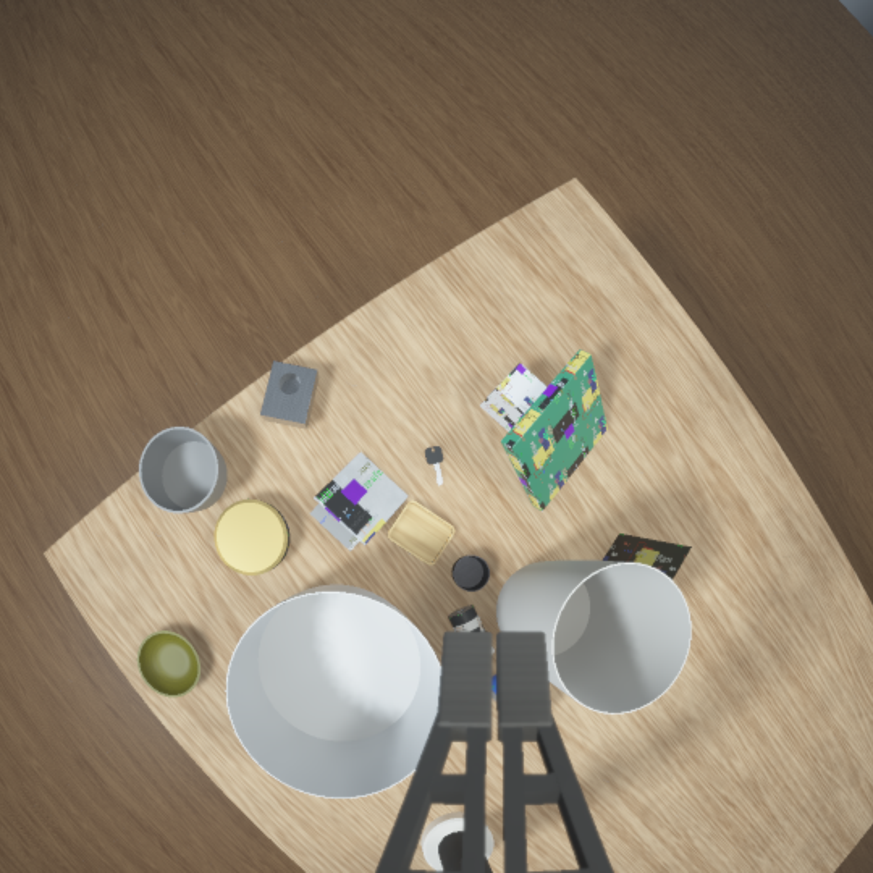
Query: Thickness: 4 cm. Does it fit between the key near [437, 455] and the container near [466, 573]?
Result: yes
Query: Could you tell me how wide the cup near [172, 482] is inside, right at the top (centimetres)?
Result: about 9 cm
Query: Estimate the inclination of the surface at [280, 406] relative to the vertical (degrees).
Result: about 90°
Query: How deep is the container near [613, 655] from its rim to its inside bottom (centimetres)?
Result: about 22 cm
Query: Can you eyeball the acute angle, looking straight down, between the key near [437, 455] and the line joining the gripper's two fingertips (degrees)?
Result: about 78°
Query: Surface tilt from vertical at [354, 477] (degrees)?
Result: about 63°
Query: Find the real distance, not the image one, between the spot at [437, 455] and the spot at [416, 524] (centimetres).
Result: about 9 cm
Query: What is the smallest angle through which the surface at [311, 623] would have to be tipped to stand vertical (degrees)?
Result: about 90°
